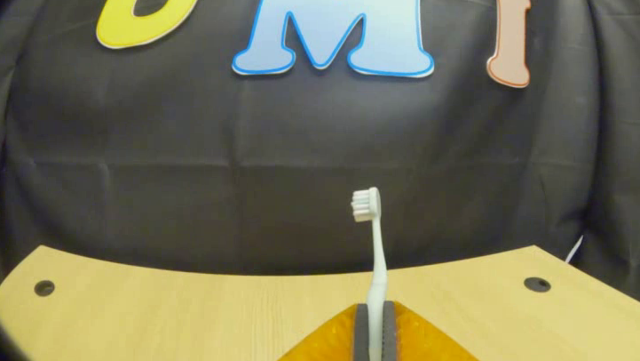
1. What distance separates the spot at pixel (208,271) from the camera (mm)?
551 millimetres
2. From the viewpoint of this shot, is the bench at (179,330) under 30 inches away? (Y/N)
Y
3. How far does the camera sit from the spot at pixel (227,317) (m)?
0.338 metres
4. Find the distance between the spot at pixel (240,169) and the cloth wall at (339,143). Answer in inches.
8.1 inches
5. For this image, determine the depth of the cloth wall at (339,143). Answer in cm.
55.9 centimetres
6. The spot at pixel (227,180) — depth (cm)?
54.1 centimetres
